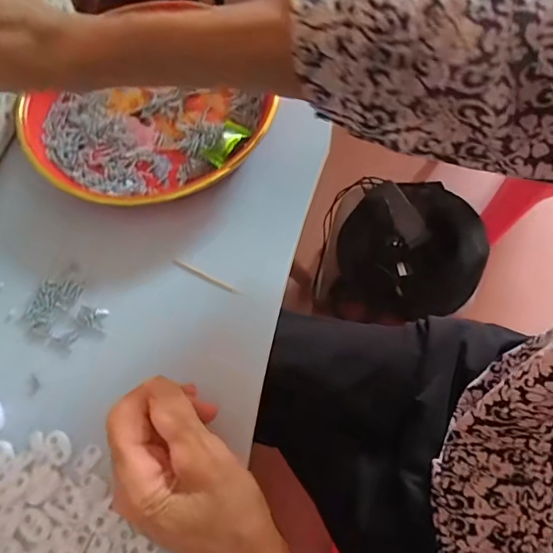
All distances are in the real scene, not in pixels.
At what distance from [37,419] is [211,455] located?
14.8 cm

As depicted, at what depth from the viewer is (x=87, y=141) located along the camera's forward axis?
0.40 m

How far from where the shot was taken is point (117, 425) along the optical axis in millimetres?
234

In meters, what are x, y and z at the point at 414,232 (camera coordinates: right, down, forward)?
(0.230, -0.074, 0.745)

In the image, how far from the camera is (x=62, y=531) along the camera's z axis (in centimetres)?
26.9

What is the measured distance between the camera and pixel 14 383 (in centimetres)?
31.3

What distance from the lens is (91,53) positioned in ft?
0.77

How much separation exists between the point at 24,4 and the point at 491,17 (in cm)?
23.3

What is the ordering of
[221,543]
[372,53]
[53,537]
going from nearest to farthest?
[221,543]
[372,53]
[53,537]

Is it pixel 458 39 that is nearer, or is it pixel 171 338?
pixel 458 39

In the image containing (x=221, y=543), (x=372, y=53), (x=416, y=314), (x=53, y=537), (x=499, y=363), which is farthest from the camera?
(x=416, y=314)

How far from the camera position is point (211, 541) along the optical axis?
0.707 feet

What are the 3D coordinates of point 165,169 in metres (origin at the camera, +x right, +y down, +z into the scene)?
(-0.094, -0.090, 0.379)

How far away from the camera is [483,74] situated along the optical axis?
230 millimetres

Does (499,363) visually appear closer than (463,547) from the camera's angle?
No

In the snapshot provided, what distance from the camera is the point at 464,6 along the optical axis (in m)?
0.22

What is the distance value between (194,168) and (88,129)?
0.11 metres

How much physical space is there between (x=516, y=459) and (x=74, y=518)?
0.979 ft

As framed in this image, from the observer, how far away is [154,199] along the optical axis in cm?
33.8

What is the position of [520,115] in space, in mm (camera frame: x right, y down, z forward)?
(132, -87, 242)

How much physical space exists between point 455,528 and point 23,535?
29.9cm

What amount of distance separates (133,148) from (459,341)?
353mm

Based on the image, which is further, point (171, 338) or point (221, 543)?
point (171, 338)
